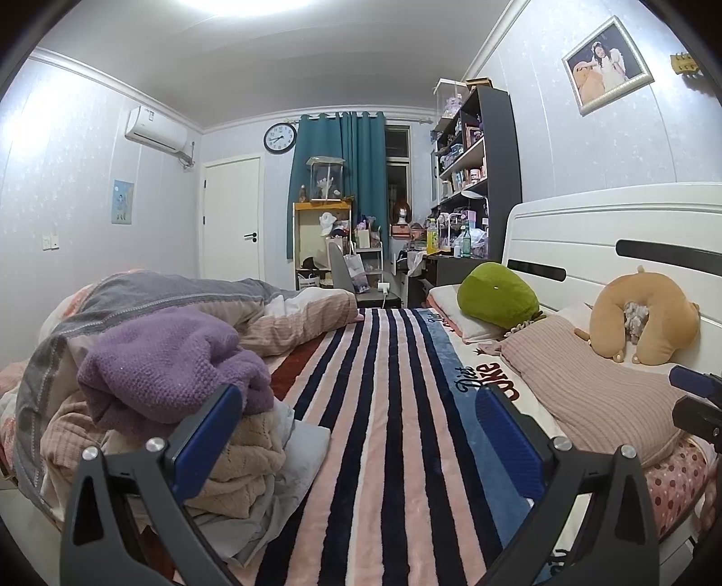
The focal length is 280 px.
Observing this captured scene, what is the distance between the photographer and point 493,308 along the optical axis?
943 millimetres

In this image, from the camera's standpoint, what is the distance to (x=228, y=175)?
9.946ft

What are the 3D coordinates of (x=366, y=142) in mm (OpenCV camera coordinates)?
(75, -1897, 2840)

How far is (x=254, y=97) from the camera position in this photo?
7.818 feet

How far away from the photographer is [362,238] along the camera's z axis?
9.692 feet

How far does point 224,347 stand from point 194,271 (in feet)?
11.617

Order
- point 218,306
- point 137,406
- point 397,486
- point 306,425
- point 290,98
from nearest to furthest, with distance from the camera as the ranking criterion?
1. point 137,406
2. point 397,486
3. point 306,425
4. point 218,306
5. point 290,98

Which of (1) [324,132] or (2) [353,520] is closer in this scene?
(2) [353,520]

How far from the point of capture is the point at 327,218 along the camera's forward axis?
112.64 inches

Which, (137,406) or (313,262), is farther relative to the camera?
(313,262)

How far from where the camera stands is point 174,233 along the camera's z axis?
2.701m

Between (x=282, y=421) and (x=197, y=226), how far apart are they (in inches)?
142.70

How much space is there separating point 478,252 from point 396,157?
204.2cm

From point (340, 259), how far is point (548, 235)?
4.706 feet

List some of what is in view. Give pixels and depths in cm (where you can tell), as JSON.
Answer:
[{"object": "purple knit sweater", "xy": [167, 361], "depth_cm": 21.7}, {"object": "green plush", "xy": [497, 298], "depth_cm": 93.5}, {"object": "white headboard", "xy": [632, 226]}, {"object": "desk", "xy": [453, 269], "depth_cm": 160.3}, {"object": "pink pillow", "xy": [600, 392]}, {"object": "beige knit", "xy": [239, 464], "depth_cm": 24.2}]

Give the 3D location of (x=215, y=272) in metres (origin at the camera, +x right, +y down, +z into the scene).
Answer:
(-1.893, -0.426, 3.271)

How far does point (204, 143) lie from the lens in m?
2.920

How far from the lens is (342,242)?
2.916m
